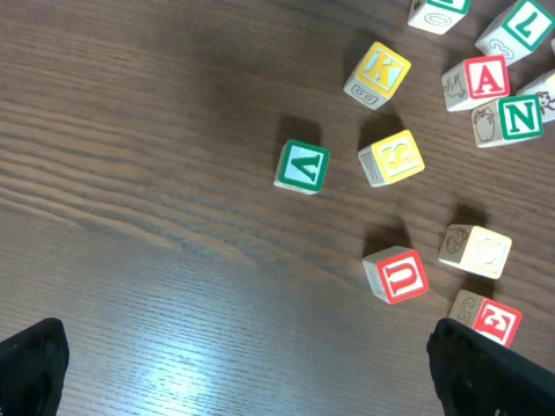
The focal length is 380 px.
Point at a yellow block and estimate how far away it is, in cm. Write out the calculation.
Position in the image: (382, 70)
Edge pixels: (364, 57), (400, 82)
Size in pixels = √((400 - 364)² + (82 - 57)²) = 44 px
True size ≈ 3.1 cm
Distance from the camera = focal length × true size / size in pixels = 380 × 3.1 / 44 = 26.8 cm
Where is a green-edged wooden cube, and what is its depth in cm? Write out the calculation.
Position in the image: (305, 159)
Edge pixels: (297, 190), (308, 144)
Size in pixels = √((308 - 297)² + (190 - 144)²) = 47 px
True size ≈ 3.2 cm
Distance from the camera = focal length × true size / size in pixels = 380 × 3.2 / 47 = 25.9 cm
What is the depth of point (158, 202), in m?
0.285
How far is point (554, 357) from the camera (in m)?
0.288
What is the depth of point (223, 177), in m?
0.286
